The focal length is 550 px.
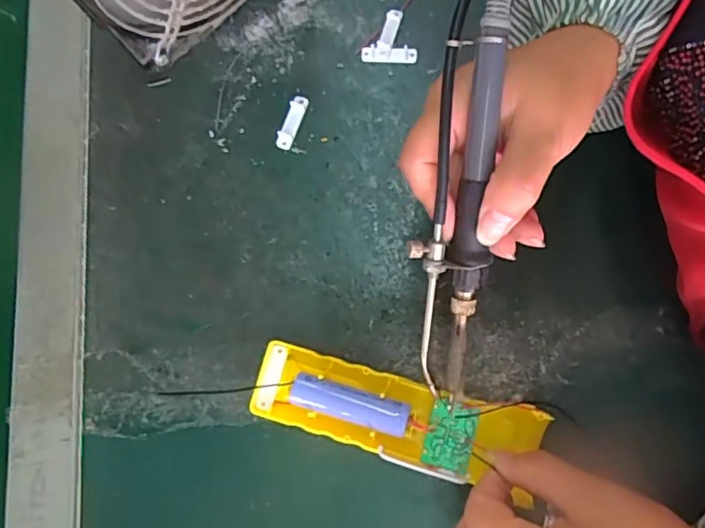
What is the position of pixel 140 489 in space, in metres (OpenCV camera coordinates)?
(-0.120, 0.128, 0.335)

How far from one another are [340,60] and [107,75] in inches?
6.25

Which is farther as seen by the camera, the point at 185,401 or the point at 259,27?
the point at 259,27

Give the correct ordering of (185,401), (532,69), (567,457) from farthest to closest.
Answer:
(185,401), (567,457), (532,69)

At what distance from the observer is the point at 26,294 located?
1.190ft

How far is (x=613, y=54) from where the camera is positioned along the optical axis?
25.0 cm

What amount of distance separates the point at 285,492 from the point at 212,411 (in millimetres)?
63

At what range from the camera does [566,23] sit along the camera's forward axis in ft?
0.855

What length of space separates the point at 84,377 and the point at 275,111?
7.92 inches

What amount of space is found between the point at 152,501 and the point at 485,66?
29.6 centimetres

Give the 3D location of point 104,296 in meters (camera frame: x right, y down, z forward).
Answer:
(-0.151, 0.019, 0.355)

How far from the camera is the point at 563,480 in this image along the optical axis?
0.247 m

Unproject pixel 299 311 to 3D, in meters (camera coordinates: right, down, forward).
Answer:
(-0.032, 0.029, 0.345)

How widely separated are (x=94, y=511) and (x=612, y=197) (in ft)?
1.153

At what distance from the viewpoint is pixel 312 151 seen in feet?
1.182

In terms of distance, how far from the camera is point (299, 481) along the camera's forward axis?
325 mm

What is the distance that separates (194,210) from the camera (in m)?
0.361

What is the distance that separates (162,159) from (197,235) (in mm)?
57

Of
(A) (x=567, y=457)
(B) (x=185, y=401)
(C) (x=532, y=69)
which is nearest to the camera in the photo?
(C) (x=532, y=69)

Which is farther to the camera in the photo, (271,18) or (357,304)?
(271,18)

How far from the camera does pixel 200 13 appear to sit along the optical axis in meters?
0.358

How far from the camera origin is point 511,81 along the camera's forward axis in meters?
0.233

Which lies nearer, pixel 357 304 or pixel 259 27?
pixel 357 304
